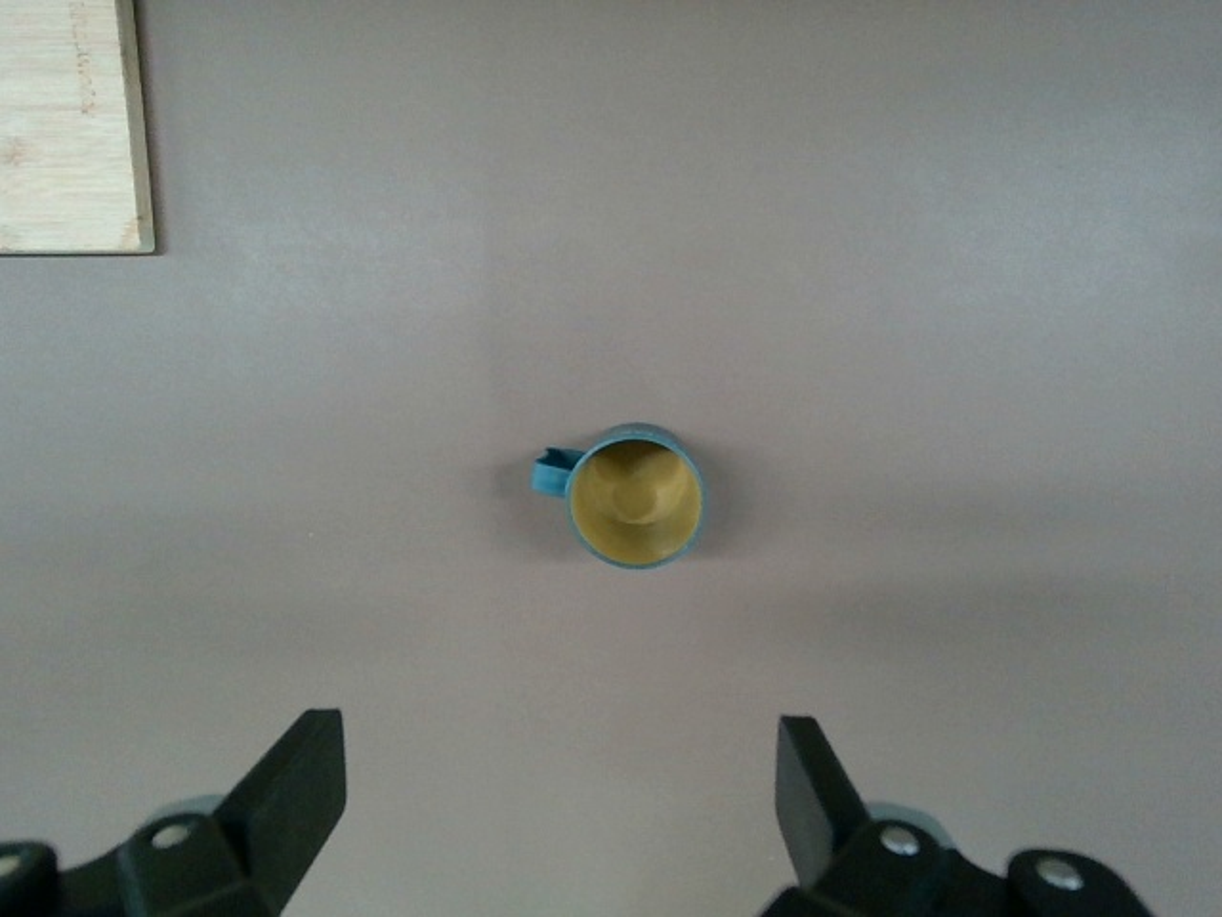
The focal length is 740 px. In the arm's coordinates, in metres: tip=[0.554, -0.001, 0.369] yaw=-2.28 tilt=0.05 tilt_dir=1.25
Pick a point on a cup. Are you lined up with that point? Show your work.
Cup: at (631, 491)
Where the gripper would land: (619, 476)
Error right in the picture ≈ 0.008 m
Error up in the picture ≈ -0.011 m
Picture right, in the arm's axes = (cos(yaw), sin(yaw)) = (cos(-2.28), sin(-2.28)) = (-0.651, -0.759)
Picture up, in the arm's axes = (-sin(yaw), cos(yaw)) = (0.759, -0.651)
Move = error right * picture right + error up * picture up = 0.008 * (-0.651, -0.759) + (-0.011) * (0.759, -0.651) = (-0.014, 0.001) m
Target = tip + move = (0.554, -0.001) + (-0.014, 0.001) = (0.540, 0.000) m
Distance to move = sqrt((-0.014)^2 + 0.001^2) = 0.014 m
Lined up (within 0.02 m)? 0.014 < 0.02, so yes
